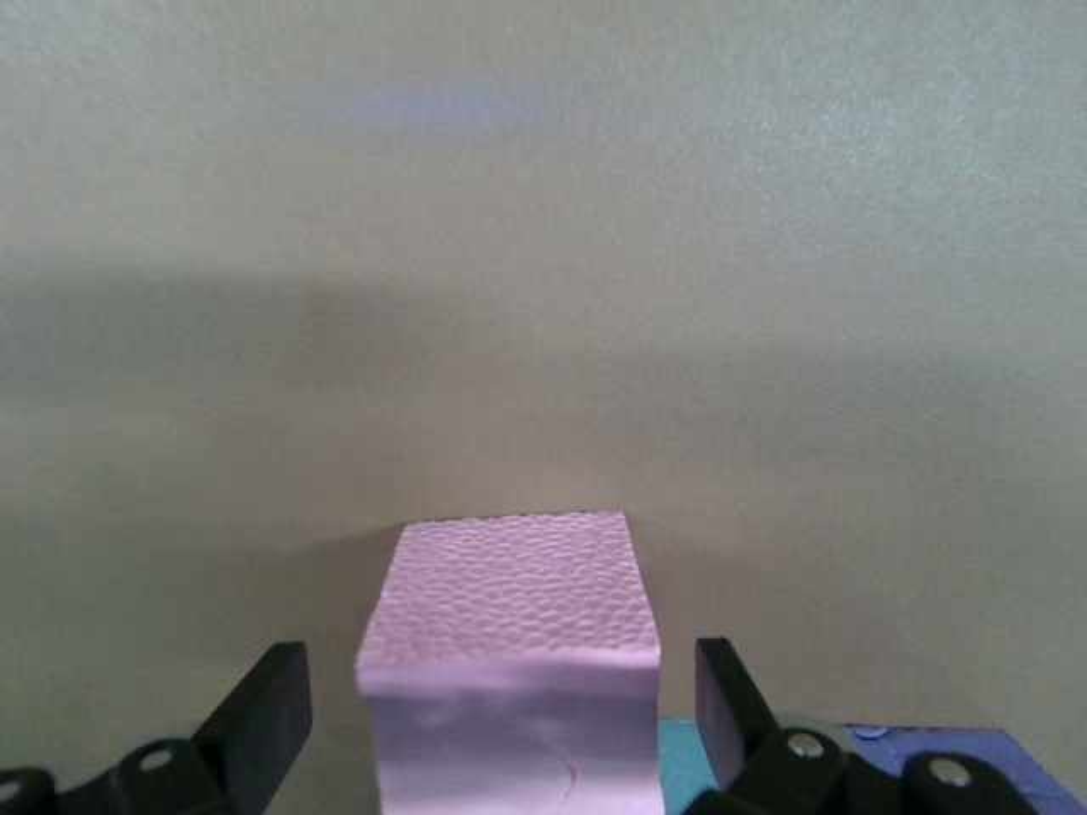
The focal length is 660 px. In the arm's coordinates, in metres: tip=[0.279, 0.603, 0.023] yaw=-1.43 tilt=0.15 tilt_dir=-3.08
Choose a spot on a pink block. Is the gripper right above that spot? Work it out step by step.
Pink block: at (506, 669)
Spot straight below the gripper: (504, 649)
Error right in the picture ≈ 0.004 m
Error up in the picture ≈ 0.021 m (as if seen from straight overhead; perspective puts the point's pixel below the landing spot)
Picture right, in the arm's axes = (cos(yaw), sin(yaw)) = (cos(-1.43), sin(-1.43)) = (0.140, -0.990)
Picture up, in the arm's axes = (-sin(yaw), cos(yaw)) = (0.990, 0.140)
Move = error right × picture right + error up × picture up = 0.004 × (0.140, -0.990) + 0.021 × (0.990, 0.140) = (0.021, -0.001) m
Target = tip + move = (0.279, 0.603) + (0.021, -0.001) = (0.300, 0.602) m
Distance to move = √(0.021² + (-0.001)²) = 0.021 m
Lined up (within 0.02 m)? 0.021 ≥ 0.02, so no
